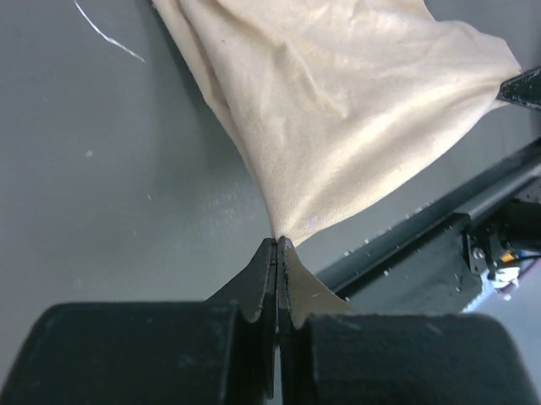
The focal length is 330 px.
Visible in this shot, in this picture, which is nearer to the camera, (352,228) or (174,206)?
(174,206)

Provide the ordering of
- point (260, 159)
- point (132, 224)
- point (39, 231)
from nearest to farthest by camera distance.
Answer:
point (260, 159), point (39, 231), point (132, 224)

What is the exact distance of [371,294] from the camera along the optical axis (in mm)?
316

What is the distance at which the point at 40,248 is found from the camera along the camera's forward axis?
0.174 metres

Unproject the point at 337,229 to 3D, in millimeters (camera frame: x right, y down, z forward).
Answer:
(54, 23, 287)

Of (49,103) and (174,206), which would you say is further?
(174,206)

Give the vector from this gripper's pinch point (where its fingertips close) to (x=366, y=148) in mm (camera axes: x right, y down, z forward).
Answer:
(48, -49, 28)

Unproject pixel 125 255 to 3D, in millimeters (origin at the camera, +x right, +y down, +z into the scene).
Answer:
(-89, 31, 197)

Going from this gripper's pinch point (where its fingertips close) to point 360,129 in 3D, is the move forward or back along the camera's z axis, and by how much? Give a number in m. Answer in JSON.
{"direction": "forward", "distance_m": 0.027}

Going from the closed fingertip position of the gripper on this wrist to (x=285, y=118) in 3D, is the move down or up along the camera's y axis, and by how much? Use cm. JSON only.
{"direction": "up", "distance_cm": 6.2}

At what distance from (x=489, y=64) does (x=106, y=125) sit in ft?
0.897

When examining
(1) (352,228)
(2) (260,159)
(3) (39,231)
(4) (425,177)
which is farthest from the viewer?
(4) (425,177)

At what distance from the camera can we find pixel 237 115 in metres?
0.164

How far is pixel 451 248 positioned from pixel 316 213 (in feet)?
0.988

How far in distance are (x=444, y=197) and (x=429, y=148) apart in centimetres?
20.5

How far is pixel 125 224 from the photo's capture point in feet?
0.638

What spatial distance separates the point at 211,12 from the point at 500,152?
1.306 feet

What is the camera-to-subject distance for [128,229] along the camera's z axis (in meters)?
0.196

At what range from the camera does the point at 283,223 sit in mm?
140

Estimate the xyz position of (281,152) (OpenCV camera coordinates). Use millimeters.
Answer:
(3, -24, 156)

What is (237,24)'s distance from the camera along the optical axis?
194 millimetres

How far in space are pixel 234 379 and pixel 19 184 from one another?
0.587 feet

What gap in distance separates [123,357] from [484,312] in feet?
1.764

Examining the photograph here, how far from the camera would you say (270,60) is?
0.620 feet

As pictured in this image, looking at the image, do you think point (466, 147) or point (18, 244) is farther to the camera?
point (466, 147)

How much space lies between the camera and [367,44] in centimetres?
22.5

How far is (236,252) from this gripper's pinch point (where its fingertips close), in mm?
93
